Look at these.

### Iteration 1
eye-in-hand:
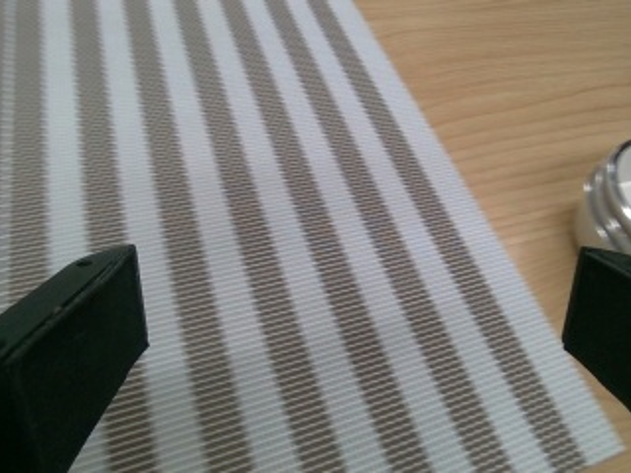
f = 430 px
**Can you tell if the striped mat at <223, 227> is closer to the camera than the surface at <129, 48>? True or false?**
true

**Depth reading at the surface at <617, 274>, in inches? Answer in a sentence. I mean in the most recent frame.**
The surface at <617, 274> lies at roughly 3.0 inches from the camera.


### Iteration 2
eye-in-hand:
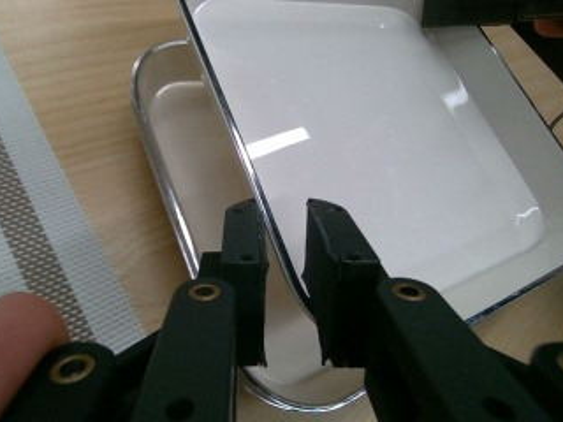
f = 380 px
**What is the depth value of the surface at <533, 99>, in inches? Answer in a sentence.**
The surface at <533, 99> sits 14.5 inches from the camera.

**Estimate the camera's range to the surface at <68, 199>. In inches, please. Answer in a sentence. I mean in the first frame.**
The surface at <68, 199> lies at roughly 5.5 inches from the camera.


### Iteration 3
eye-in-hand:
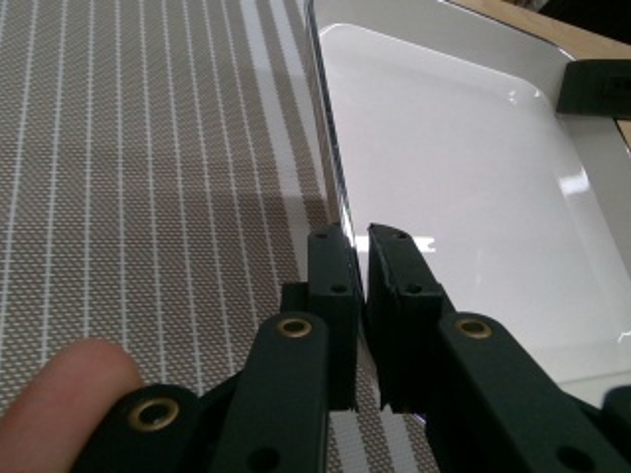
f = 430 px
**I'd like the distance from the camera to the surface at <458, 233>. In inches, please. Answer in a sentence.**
From where the picture was taken, the surface at <458, 233> is about 5.6 inches away.

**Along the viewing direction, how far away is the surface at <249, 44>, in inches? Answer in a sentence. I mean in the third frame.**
By my estimate, the surface at <249, 44> is 10.5 inches from the camera.

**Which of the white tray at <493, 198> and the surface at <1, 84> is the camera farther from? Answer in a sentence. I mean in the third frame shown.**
Between the surface at <1, 84> and the white tray at <493, 198>, the one that lies farther from the camera is the surface at <1, 84>.

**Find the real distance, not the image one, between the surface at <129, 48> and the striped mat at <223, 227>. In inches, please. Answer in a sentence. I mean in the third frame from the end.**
Measured in 3D, the distance from the surface at <129, 48> to the striped mat at <223, 227> is 3.9 inches.

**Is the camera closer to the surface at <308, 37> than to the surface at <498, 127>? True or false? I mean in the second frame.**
true

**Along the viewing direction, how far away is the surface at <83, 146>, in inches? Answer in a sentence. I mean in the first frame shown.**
From the lens, the surface at <83, 146> is about 6.0 inches away.

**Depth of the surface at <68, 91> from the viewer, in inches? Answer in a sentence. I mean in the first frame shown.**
Relative to the camera, the surface at <68, 91> sits at a depth of 6.5 inches.

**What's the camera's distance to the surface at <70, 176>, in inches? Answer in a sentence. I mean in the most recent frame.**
By my estimate, the surface at <70, 176> is 7.1 inches from the camera.

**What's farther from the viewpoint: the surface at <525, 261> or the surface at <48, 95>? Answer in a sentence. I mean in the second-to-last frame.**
From the camera's viewpoint, the farther of the surface at <525, 261> and the surface at <48, 95> is the surface at <525, 261>.

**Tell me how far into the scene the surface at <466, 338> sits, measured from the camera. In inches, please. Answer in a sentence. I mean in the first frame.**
The surface at <466, 338> sits 5.4 inches from the camera.

